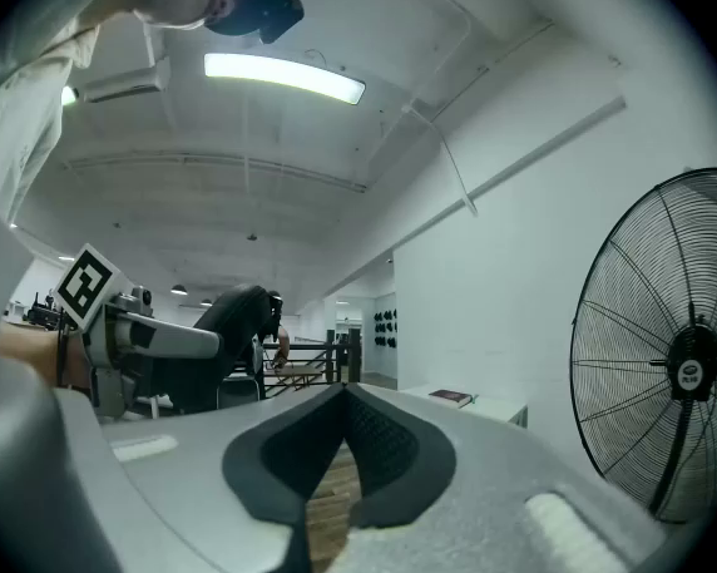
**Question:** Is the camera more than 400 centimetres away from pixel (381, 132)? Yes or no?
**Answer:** no

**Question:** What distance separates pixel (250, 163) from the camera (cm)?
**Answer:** 201.6 centimetres

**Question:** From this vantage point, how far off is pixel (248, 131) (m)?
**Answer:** 1.646 metres

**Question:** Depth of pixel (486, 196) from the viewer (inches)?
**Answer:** 44.4 inches

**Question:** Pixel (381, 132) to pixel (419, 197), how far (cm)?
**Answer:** 96.5 centimetres

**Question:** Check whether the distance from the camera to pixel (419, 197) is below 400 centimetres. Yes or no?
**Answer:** yes

